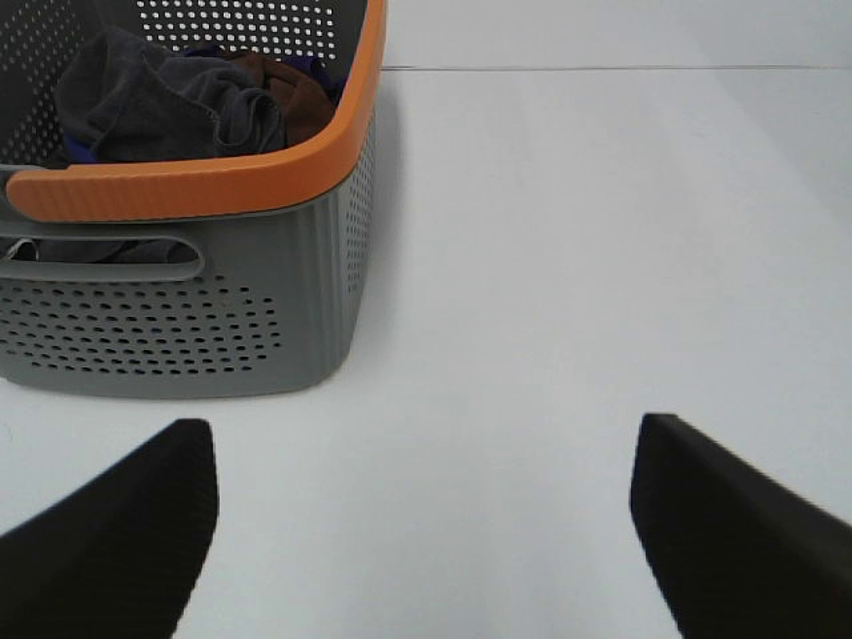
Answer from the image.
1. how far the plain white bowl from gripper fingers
I don't see a plain white bowl.
2. Locate the brown cloth and estimate the distance from the camera (m).
[300, 89], 0.502 metres
